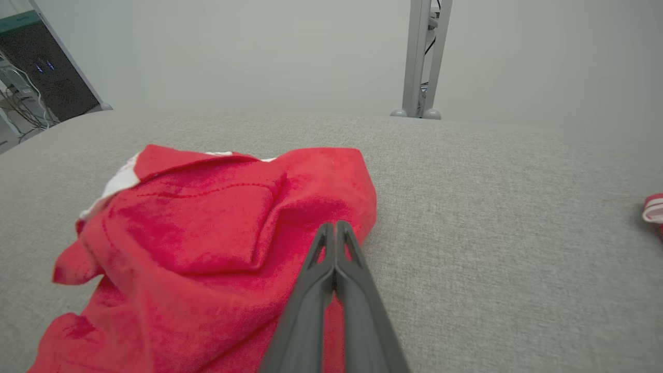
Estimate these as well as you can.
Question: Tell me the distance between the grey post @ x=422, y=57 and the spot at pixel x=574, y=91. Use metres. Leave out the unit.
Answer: 0.297

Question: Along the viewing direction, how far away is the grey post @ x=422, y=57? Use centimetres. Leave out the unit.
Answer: 51.7

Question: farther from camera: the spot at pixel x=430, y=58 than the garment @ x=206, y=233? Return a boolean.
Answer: true

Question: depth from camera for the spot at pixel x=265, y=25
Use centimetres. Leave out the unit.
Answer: 55.4

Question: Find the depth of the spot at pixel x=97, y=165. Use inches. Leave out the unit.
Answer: 11.8

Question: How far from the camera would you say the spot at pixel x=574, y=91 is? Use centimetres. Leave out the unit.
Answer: 46.9

